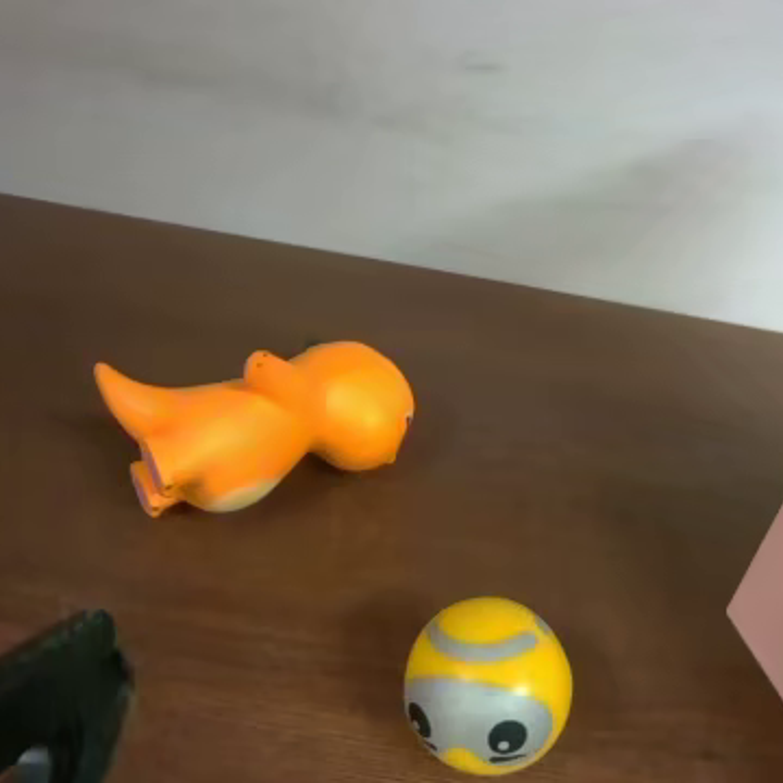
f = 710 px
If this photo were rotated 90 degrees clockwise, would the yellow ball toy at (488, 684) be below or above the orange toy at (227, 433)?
Below.
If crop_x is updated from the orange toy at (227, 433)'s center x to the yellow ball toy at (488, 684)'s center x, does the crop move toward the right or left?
Right.
